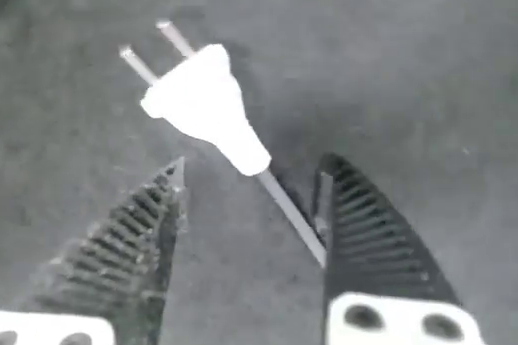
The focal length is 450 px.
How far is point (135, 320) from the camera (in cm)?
8.3
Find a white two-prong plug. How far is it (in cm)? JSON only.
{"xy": [198, 95], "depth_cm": 12.6}
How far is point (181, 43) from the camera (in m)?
0.126
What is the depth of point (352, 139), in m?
0.139
